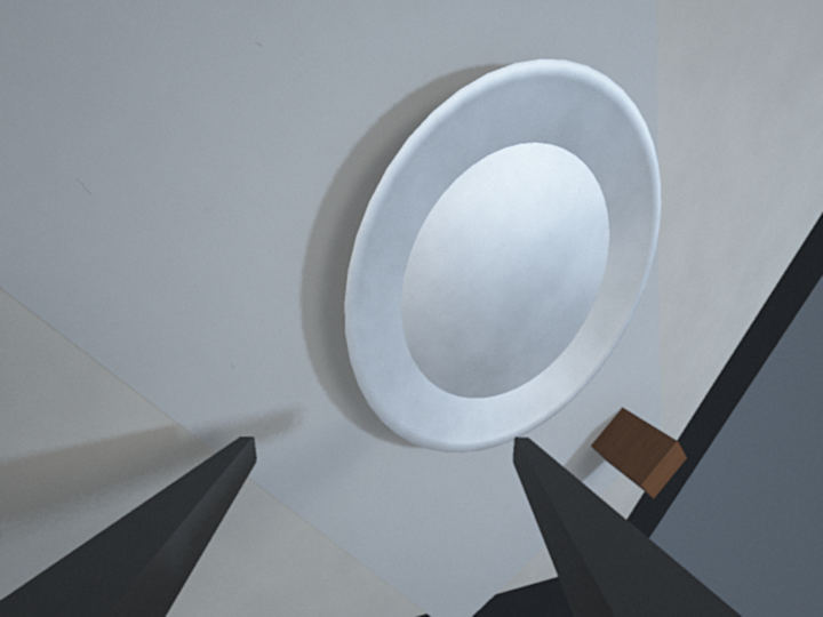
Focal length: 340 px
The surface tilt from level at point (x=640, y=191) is 22 degrees.
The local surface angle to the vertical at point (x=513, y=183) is 90 degrees.
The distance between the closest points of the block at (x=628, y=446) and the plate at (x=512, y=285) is 0.110 m.
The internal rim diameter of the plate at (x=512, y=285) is 0.223 m.
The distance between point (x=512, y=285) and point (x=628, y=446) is 0.231 m.
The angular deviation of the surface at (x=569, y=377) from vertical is 68 degrees.
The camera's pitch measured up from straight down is 34 degrees.
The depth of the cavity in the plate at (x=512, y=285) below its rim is 0.012 m.
